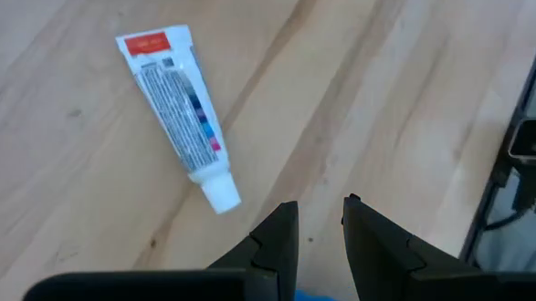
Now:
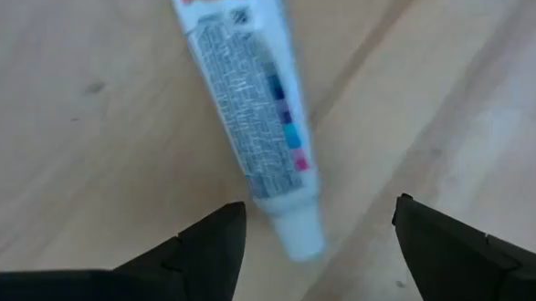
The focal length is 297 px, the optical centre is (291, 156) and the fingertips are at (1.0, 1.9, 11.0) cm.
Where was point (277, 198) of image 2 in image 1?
[202, 169]
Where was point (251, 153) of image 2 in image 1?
[182, 142]
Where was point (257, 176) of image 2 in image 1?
[187, 156]
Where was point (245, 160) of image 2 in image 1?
[179, 147]
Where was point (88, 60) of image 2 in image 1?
[68, 96]
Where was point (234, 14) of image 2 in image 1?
[164, 61]
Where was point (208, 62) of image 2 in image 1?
[150, 90]
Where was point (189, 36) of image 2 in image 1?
[136, 76]
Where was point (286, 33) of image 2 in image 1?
[199, 69]
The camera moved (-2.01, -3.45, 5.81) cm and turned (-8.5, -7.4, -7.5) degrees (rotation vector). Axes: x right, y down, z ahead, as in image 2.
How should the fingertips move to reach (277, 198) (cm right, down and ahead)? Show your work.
Match in image 1: (202, 169)
Lens distortion: small
Corrected for the turn = (202, 169) rotated by (8.5, 7.4, 7.5) degrees = (244, 116)
Parallax in y = 116 - 198 = -82 px
Pixels from centre = 116 - 156 = -40 px
Depth = (focal length * move down - pixels from centre * move ahead) / parallax = (297 * (-3.45) - (-40) * 5.81) / (-82) = (-1024.65 - (-232.4)) / (-82) = -792.25 / (-82) = 9.7 cm
Right of the camera = (x - centre x) * depth / focal length = (277 - 291) * 9.7 / 297 = -0.5 cm
Down from the camera = (y - centre y) * depth / focal length = (198 - 156) * 9.7 / 297 = 1.4 cm
Offset = (right, down, depth) - fingertips = (-0.5, 1.4, 9.7) - (1.0, 1.9, 11.0) = (-1.5, -0.5, -1.3) cm
Between the fingers? yes
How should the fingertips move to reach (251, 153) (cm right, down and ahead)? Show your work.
Match in image 1: (182, 142)
Lens distortion: small
Corrected for the turn = (182, 142) rotated by (8.5, 7.4, 7.5) degrees = (227, 87)
Parallax in y = 87 - 153 = -66 px
Pixels from centre = 87 - 156 = -69 px
Depth = (focal length * move down - pixels from centre * move ahead) / parallax = (297 * (-3.45) - (-69) * 5.81) / (-66) = (-1024.65 - (-400.89)) / (-66) = -623.76 / (-66) = 9.5 cm
Right of the camera = (x - centre x) * depth / focal length = (251 - 291) * 9.5 / 297 = -1.3 cm
Down from the camera = (y - centre y) * depth / focal length = (153 - 156) * 9.5 / 297 = -0.1 cm
Offset = (right, down, depth) - fingertips = (-1.3, -0.1, 9.5) - (1.0, 1.9, 11.0) = (-2.3, -2.0, -1.5) cm
Between the fingers? no
